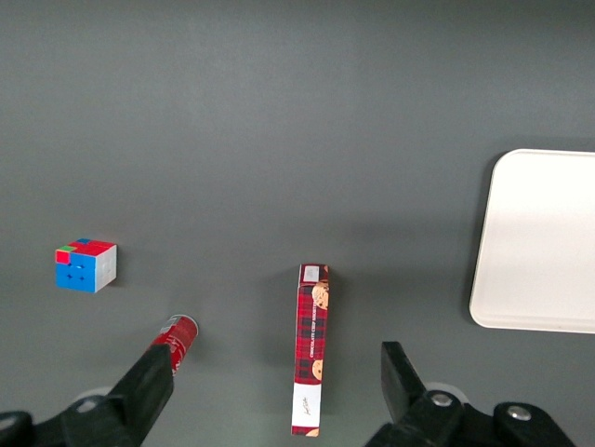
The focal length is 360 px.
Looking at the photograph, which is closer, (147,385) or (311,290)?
(147,385)

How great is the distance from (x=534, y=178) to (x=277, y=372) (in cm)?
47.9

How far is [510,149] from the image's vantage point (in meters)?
0.49

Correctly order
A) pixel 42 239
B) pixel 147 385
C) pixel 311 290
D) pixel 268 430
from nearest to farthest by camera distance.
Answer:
pixel 147 385
pixel 311 290
pixel 42 239
pixel 268 430

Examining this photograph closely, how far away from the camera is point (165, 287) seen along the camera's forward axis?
0.55 m

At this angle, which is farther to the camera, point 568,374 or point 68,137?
point 568,374

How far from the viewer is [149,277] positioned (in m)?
0.55

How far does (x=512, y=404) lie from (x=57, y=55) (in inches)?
23.97

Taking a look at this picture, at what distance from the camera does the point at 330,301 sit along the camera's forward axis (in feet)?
1.81

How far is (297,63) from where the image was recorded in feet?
1.55

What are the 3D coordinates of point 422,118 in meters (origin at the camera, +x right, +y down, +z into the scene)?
(0.165, -0.148, 0.484)

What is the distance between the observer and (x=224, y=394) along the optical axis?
59.3 centimetres

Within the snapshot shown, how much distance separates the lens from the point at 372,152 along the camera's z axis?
0.50m

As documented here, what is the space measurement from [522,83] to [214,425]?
27.36 inches

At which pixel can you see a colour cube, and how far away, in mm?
(86,264), 493 mm

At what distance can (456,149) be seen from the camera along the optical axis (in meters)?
0.49

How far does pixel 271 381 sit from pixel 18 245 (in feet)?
1.46

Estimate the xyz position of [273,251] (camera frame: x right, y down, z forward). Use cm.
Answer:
(-3.9, 3.5, 53.5)
